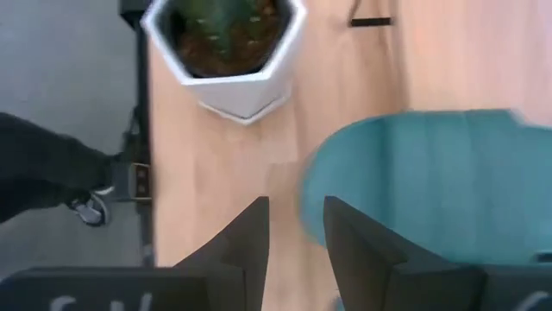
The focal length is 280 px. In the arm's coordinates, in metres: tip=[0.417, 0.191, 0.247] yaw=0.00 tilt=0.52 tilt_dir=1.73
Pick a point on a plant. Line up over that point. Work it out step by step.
Plant: pixel (213, 15)
Where the gripper would land: (298, 202)
Gap right in the image ≈ -0.066 m
Gap up in the image ≈ 0.146 m
Image right, in the arm's axes = (cos(yaw), sin(yaw)) = (cos(0.00), sin(0.00)) = (1.000, 0.000)
Image up, in the arm's axes = (-sin(yaw), cos(yaw)) = (0.000, 1.000)
Move = gap right · image right + gap up · image up = -0.066 · (1.000, 0.000) + 0.146 · (0.000, 1.000) = (-0.066, 0.146) m
New position = tip + move = (0.417, 0.191) + (-0.066, 0.146) = (0.351, 0.337) m
Length of the move = √((-0.066)² + 0.146²) = 0.160 m
Lined up before moving (within 0.02 m)? 0.160 ≥ 0.02, so no
